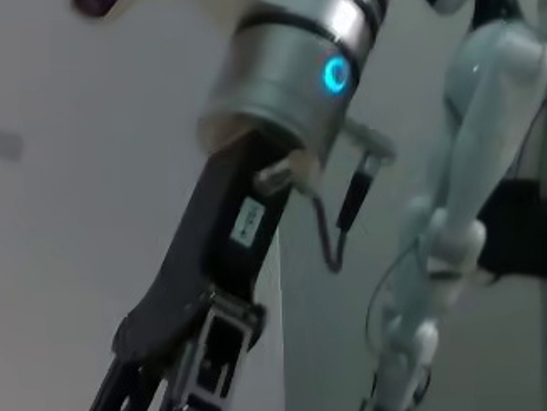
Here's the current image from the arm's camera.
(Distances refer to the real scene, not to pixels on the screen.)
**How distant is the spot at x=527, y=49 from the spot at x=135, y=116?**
Roughly 4.1 feet.

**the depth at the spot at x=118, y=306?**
Roughly 2.5 feet.

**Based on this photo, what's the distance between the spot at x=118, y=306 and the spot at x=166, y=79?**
Roughly 0.6 feet.

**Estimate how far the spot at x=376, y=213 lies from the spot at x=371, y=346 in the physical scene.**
Roughly 1.0 feet.

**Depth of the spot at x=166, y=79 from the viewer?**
Roughly 2.4 feet.

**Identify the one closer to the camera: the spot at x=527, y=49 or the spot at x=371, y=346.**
The spot at x=527, y=49.

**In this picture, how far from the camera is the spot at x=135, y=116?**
Roughly 2.4 feet.

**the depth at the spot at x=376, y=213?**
Roughly 7.5 feet.

